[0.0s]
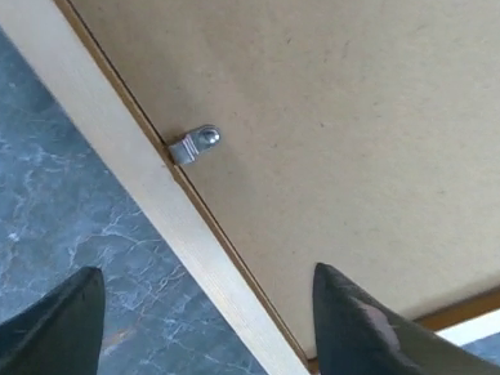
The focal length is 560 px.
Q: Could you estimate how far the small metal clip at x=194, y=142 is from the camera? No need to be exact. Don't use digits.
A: Sixteen centimetres
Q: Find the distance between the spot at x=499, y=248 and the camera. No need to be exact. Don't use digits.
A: Twenty-one centimetres
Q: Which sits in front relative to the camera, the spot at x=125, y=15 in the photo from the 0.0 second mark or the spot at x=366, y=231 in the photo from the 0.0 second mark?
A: The spot at x=125, y=15 in the photo from the 0.0 second mark
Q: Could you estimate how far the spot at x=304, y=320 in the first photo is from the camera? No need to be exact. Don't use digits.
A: Twenty-two centimetres
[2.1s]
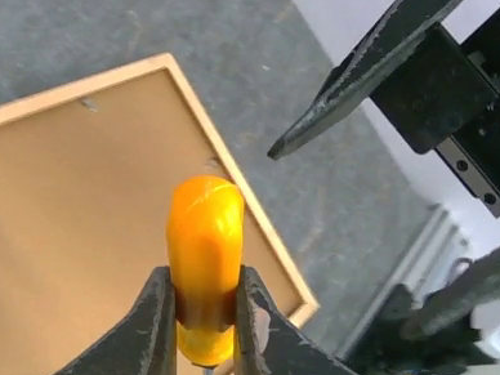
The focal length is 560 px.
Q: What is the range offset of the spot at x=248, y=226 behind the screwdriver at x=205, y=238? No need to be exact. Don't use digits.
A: Fifty-one centimetres
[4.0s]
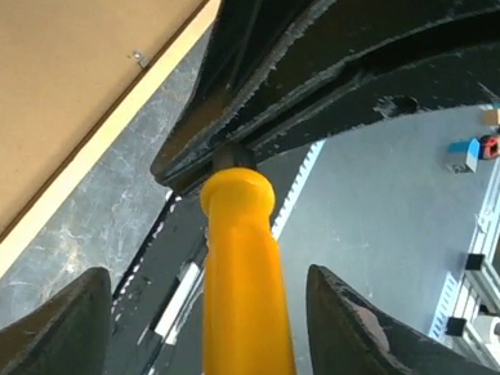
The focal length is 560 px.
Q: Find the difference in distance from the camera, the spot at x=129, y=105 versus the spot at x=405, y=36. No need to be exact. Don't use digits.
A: Thirty centimetres
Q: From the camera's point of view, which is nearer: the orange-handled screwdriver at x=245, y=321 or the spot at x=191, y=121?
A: The orange-handled screwdriver at x=245, y=321
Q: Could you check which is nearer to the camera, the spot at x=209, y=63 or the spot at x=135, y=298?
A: The spot at x=209, y=63
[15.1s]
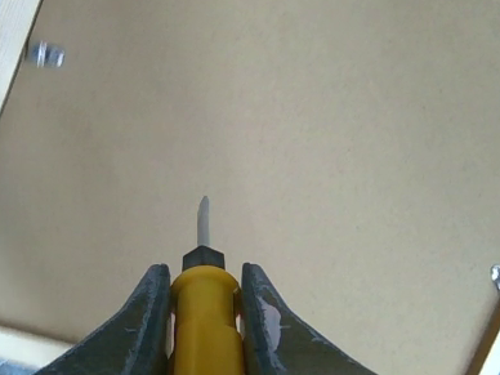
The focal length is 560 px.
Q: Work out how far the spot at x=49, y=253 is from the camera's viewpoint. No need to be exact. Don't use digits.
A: Twenty-six centimetres
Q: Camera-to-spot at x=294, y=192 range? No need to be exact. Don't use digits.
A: Twenty-nine centimetres
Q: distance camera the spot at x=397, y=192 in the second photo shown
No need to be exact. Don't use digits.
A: Eighty-six centimetres
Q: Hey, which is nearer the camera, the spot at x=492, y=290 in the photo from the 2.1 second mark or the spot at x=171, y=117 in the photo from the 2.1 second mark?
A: The spot at x=492, y=290 in the photo from the 2.1 second mark
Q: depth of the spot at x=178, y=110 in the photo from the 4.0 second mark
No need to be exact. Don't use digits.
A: Forty-nine centimetres
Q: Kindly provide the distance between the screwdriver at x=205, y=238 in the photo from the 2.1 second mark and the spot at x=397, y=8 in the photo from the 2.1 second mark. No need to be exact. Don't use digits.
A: Fifteen centimetres
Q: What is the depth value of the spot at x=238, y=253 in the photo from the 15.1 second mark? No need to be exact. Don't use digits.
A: Twenty-nine centimetres
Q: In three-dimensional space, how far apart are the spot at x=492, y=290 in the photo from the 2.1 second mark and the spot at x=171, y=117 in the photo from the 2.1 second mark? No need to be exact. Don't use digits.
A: Forty-five centimetres
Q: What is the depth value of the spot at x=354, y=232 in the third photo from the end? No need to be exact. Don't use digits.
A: Seventy-six centimetres
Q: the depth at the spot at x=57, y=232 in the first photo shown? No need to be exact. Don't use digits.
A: Nineteen centimetres
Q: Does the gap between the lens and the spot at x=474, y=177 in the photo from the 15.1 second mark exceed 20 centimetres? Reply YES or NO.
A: YES
